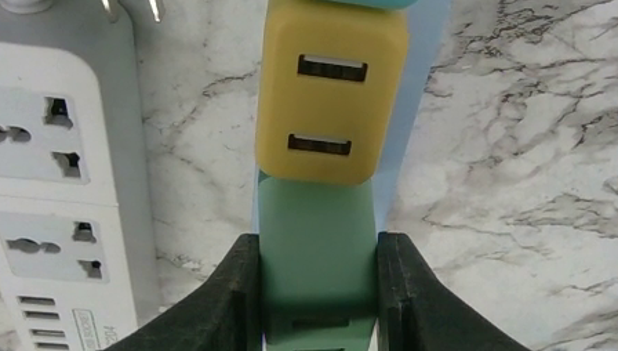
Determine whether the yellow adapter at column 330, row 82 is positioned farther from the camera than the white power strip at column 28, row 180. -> no
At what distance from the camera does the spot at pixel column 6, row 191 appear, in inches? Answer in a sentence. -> The estimated depth of the spot at pixel column 6, row 191 from the camera is 7.6 inches.
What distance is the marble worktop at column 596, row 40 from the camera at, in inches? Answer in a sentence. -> Along the camera's viewing axis, the marble worktop at column 596, row 40 is 7.1 inches out.
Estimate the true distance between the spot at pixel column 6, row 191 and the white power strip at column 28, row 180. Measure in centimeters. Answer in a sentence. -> A string stretched from the spot at pixel column 6, row 191 to the white power strip at column 28, row 180 would measure 1.0 centimeters.
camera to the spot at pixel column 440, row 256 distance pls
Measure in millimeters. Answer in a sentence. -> The spot at pixel column 440, row 256 sits 253 millimeters from the camera.
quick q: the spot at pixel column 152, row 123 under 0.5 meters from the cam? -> yes
